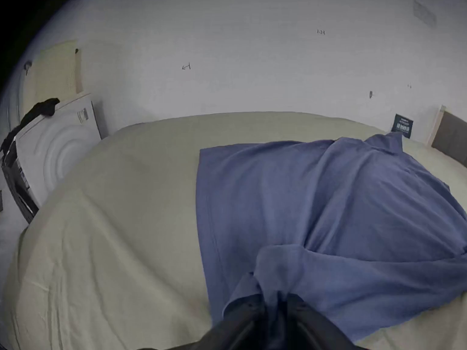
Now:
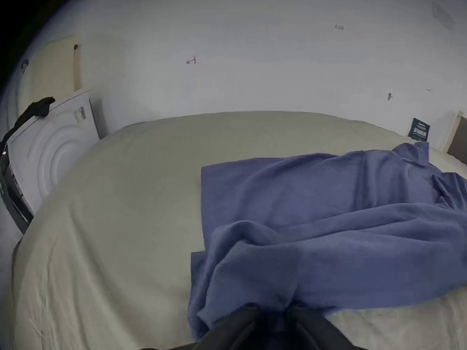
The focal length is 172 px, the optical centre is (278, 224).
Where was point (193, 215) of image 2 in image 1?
[190, 185]
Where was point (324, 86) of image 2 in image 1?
[308, 87]
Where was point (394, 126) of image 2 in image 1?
[376, 122]
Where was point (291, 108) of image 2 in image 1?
[278, 108]
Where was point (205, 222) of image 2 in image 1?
[198, 189]
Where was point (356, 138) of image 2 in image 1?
[332, 132]
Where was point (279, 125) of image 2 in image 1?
[264, 123]
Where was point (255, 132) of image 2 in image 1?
[242, 129]
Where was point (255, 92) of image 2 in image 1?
[245, 95]
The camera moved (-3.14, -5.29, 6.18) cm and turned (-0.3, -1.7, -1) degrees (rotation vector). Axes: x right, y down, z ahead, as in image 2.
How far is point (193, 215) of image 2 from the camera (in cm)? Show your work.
Same point in image 1: (190, 185)
Lens distortion: too large to triangulate
Depth ≈ 17.8 cm
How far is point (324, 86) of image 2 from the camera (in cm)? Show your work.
Same point in image 1: (308, 87)
Lens distortion: too large to triangulate
Depth ≈ 59.8 cm
